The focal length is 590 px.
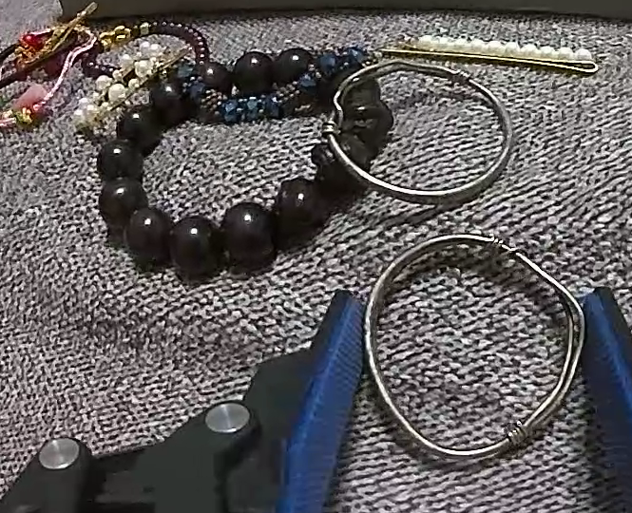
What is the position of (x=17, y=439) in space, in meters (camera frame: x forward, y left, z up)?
(0.134, 0.080, -0.049)

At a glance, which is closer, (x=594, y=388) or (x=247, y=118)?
(x=594, y=388)

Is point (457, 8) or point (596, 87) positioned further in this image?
point (457, 8)

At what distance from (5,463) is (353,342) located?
0.099 m

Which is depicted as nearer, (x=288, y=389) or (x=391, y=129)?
(x=288, y=389)

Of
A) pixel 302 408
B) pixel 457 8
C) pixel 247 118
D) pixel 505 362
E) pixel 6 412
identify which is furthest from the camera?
pixel 457 8

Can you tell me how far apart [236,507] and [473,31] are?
166mm

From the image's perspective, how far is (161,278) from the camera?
0.490 ft

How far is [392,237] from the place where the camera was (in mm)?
135

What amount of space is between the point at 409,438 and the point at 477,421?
0.014m

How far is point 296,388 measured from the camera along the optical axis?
0.096 metres

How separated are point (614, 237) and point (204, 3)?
0.195 m

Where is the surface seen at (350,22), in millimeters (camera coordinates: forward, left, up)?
(203, -10, 85)

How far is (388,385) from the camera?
0.400ft

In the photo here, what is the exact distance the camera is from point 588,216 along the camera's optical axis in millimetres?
123

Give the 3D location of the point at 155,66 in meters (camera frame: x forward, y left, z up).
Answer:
(0.179, 0.054, 0.059)

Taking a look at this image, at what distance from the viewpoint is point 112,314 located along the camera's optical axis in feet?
0.485

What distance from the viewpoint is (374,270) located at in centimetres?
13.5

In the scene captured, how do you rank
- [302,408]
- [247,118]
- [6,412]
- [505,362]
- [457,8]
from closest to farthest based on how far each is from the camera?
1. [302,408]
2. [505,362]
3. [6,412]
4. [247,118]
5. [457,8]

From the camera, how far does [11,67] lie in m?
0.232

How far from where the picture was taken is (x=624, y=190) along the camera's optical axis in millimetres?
122

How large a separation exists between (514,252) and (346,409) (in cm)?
5.1
